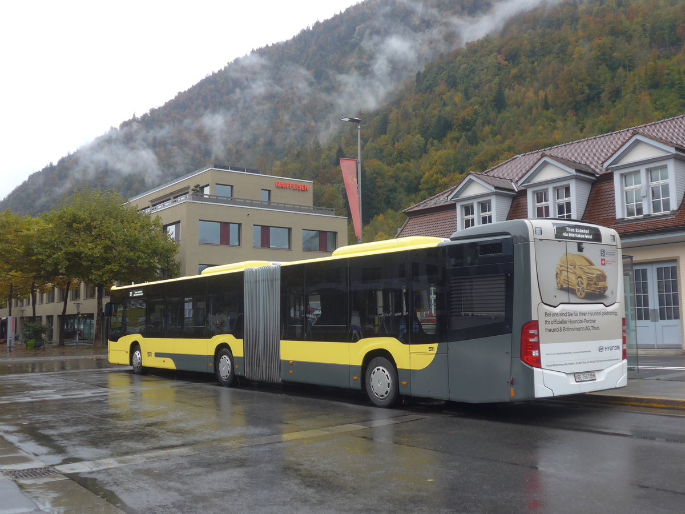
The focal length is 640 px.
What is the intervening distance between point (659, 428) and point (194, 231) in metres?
39.0

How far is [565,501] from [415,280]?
602 cm

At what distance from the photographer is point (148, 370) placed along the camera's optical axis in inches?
893

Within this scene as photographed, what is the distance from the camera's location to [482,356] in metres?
9.97

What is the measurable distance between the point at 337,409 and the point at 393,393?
111 cm

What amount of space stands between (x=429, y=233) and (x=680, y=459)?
20.2m

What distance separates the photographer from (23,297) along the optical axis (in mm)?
53750

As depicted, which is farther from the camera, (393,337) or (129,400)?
(129,400)

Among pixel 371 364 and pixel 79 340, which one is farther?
pixel 79 340

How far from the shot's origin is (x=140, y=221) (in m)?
42.4

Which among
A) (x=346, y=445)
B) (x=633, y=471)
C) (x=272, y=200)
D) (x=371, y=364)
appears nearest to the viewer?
(x=633, y=471)

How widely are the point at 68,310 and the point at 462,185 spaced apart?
49346 mm

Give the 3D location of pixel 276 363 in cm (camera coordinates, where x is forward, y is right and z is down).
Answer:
(1464, -152, 245)

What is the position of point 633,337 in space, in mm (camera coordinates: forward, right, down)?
(13914, 6381, 1769)

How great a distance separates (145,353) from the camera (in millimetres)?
20547

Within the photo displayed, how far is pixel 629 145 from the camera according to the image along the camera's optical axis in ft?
65.5

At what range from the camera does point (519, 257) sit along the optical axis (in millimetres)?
9609

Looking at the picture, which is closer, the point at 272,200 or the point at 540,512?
the point at 540,512

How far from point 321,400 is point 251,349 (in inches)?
121

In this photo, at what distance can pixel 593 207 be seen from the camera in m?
21.5

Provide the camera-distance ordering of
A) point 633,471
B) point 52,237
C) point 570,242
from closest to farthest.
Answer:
point 633,471
point 570,242
point 52,237

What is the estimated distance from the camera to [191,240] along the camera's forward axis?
44.5 metres

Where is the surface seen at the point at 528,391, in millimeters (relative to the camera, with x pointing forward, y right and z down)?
(9383, 2743, 1985)
